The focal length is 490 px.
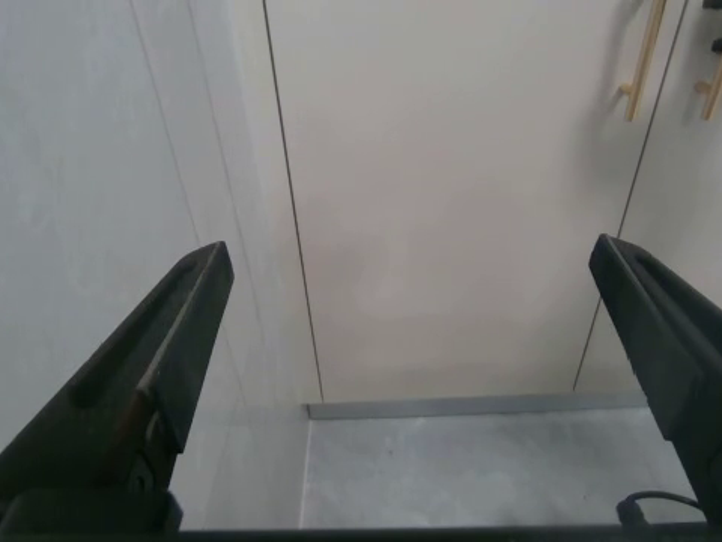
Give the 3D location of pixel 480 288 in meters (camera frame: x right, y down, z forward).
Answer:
(0.161, 0.023, 0.656)

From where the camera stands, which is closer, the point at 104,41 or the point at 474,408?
the point at 104,41

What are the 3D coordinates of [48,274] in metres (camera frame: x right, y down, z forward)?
(-0.126, 0.002, 0.201)

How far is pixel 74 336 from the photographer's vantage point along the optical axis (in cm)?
21.4

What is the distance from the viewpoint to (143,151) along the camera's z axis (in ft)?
0.918

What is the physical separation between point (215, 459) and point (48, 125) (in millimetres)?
271

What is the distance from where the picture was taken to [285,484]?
63.7 cm

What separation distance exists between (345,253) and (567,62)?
0.324 m

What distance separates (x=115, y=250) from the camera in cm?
24.9

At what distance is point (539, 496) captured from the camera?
74.9 cm

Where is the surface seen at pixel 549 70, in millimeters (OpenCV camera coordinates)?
(191, -204, 492)

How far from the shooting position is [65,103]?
8.35 inches

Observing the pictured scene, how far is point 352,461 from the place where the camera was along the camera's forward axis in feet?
2.684

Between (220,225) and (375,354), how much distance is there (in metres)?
0.385

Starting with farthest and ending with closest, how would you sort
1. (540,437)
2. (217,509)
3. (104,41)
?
(540,437), (217,509), (104,41)

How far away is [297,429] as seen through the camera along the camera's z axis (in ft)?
2.421

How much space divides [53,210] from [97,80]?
0.073 m

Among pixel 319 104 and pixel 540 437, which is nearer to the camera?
pixel 319 104

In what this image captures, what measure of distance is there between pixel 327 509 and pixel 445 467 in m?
0.203

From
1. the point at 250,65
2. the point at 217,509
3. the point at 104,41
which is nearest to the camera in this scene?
the point at 104,41

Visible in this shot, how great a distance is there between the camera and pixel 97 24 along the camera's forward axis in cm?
23.8

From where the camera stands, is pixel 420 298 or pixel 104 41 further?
pixel 420 298

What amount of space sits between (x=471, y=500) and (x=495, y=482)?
0.174 feet
